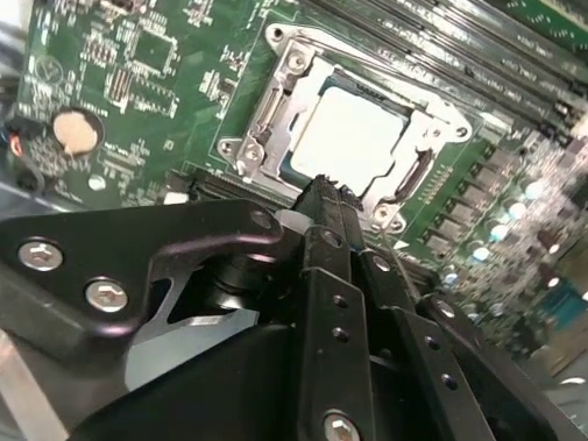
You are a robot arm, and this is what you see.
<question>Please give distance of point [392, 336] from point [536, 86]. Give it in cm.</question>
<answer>15.7 cm</answer>
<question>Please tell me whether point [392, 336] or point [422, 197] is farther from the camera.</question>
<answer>Point [422, 197]</answer>
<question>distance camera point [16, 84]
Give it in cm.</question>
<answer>21.9 cm</answer>
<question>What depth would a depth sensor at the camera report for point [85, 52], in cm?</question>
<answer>20.1 cm</answer>
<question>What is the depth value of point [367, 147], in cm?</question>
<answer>20.9 cm</answer>
